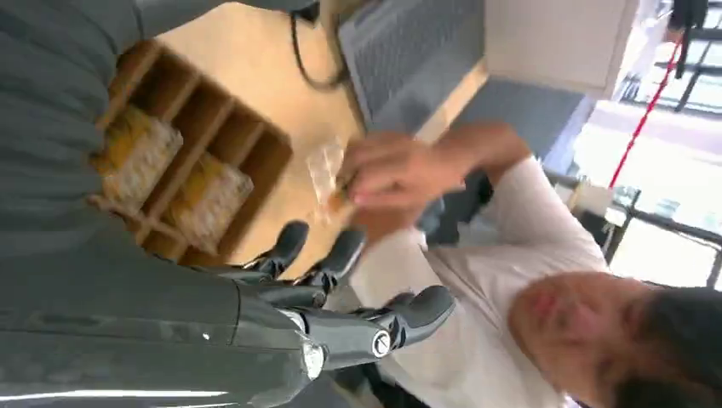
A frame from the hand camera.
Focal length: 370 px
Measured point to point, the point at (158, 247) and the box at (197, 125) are 8 cm apart.
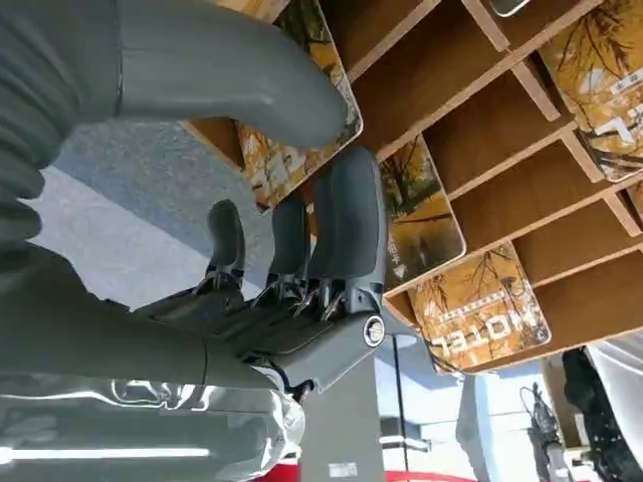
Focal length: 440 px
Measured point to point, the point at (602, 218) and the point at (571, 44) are 6 cm apart.
